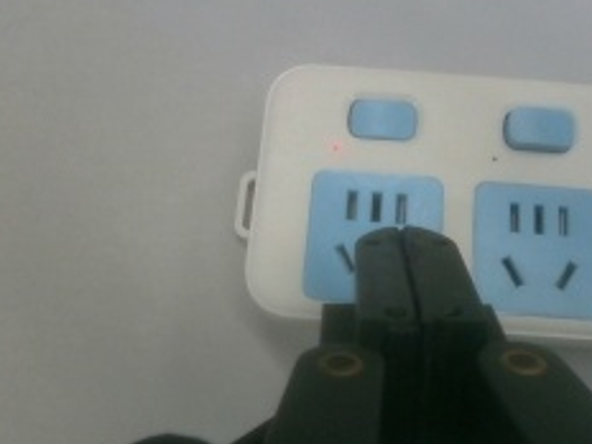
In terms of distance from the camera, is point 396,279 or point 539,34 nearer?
point 396,279

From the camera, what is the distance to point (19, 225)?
7.15 inches

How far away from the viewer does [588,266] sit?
134mm

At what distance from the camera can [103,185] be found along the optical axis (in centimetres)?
18.3

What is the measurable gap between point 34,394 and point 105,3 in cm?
13.0

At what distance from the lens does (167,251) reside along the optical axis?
0.575 ft

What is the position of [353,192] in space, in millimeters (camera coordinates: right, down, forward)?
(15, -8, 145)

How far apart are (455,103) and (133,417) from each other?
5.01 inches

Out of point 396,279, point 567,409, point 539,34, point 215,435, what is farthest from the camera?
point 539,34

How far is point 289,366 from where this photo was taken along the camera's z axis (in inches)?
6.42

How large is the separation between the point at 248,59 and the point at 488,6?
0.279 feet

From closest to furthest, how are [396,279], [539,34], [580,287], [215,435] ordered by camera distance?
1. [396,279]
2. [580,287]
3. [215,435]
4. [539,34]

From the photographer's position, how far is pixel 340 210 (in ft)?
0.472

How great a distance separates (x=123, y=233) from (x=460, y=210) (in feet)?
0.337

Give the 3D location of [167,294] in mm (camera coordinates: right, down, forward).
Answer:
(-38, 22, 172)

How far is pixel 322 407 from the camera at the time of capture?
6.3 cm

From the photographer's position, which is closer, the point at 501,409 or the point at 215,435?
the point at 501,409

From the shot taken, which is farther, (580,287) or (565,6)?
(565,6)

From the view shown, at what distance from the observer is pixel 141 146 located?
185 millimetres

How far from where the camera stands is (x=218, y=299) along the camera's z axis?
17.0 cm

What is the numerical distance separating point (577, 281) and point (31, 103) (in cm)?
17.7

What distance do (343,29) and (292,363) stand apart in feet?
0.369

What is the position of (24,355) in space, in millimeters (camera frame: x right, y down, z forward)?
(-79, 40, 171)
